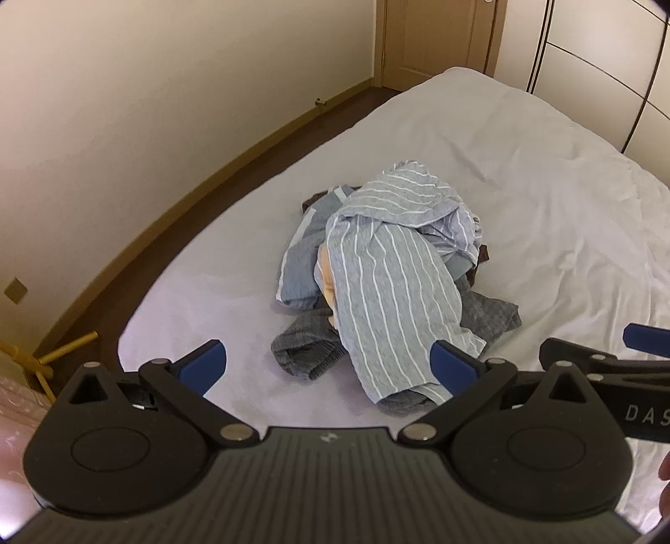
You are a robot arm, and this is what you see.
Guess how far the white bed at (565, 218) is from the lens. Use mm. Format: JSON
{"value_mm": 530}
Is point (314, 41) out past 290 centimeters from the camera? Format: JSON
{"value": false}
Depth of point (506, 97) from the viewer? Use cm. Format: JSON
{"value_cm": 88.2}
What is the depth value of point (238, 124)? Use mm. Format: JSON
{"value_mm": 1306}
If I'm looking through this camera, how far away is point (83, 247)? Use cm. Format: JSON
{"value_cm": 92.7}
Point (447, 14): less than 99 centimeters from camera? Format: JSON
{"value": false}
